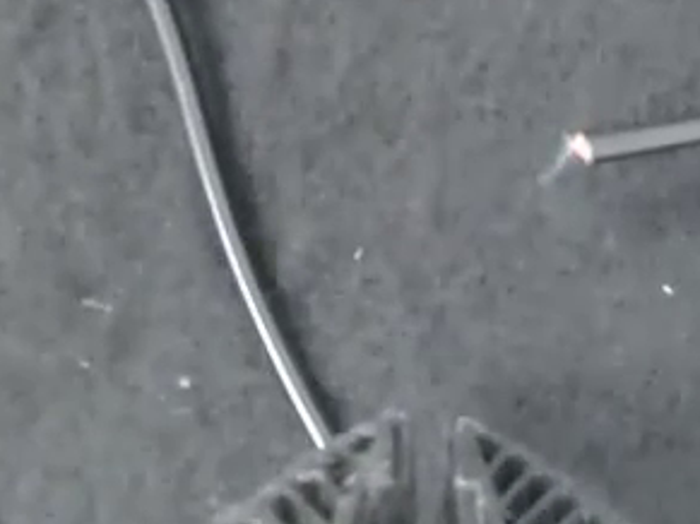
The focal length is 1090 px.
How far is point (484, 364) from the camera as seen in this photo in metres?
0.133

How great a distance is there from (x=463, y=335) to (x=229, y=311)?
1.14 inches

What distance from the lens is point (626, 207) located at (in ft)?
0.431

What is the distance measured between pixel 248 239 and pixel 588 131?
0.044m

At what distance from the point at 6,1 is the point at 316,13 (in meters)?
0.039

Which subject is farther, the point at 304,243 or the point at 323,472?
the point at 304,243

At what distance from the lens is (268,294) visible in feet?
0.453

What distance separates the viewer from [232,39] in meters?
0.142

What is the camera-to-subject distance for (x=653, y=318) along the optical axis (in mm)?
129

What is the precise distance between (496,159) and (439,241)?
0.012 meters

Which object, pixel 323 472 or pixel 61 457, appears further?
pixel 61 457

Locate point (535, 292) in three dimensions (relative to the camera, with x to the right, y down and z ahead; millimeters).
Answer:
(23, 4, 132)

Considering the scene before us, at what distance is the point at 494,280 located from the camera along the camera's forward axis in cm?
13.3

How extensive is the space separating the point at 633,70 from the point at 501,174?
0.82 inches

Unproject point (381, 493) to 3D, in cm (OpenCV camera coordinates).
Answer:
(0.3, 2.3, 10.9)

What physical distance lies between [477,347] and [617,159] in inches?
1.14

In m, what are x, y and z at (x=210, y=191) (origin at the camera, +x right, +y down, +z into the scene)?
(-0.017, -0.009, 0.139)

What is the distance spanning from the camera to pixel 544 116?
134 mm

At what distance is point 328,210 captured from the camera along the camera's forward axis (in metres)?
0.137

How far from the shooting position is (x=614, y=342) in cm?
13.0
